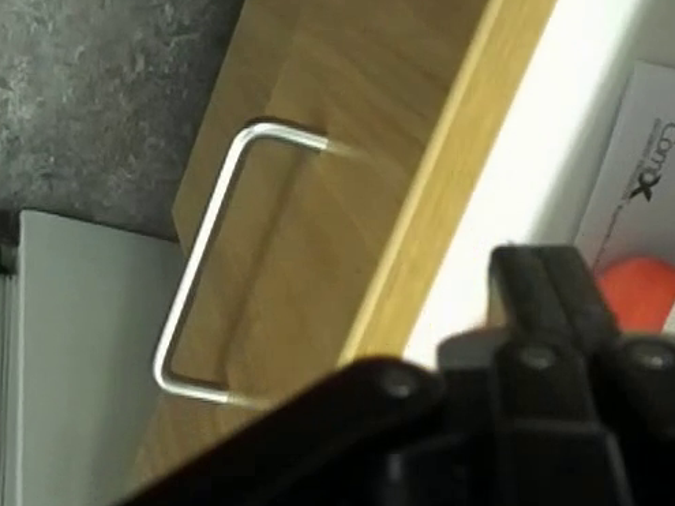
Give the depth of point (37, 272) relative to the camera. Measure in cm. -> Point (37, 272) sits about 94.5 centimeters away.
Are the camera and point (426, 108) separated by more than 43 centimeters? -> No
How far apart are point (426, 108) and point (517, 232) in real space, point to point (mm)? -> I'd say 174 millimeters.
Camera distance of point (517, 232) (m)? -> Its depth is about 0.425 meters.
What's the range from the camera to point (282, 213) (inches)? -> Roughly 13.1 inches from the viewpoint.
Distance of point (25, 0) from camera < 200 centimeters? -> Yes
